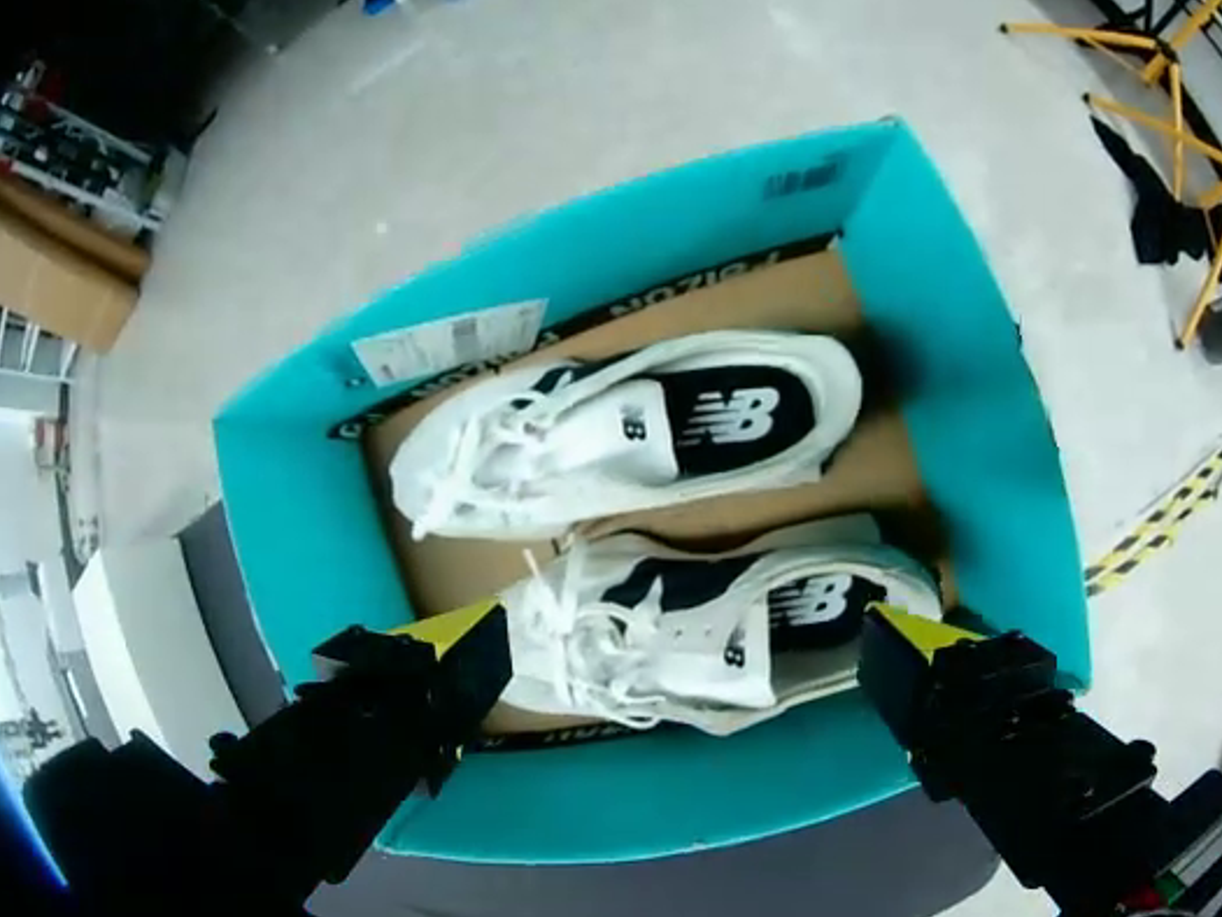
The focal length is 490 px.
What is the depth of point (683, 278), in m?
0.292
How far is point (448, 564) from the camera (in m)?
0.329
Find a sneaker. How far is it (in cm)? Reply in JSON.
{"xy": [541, 448], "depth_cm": 23.5}
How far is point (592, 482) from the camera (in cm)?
22.9
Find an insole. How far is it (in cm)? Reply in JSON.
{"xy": [734, 413], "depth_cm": 27.5}
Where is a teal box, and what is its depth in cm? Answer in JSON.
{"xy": [671, 790], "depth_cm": 21.3}
